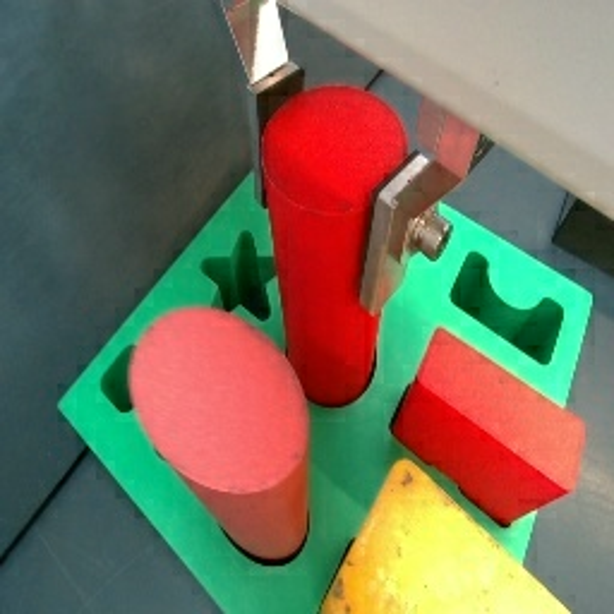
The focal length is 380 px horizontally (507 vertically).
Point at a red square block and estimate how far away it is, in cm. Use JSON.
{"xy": [509, 452], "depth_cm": 14.5}
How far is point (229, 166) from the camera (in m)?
0.303
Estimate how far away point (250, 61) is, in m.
0.129
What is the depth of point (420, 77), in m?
0.073
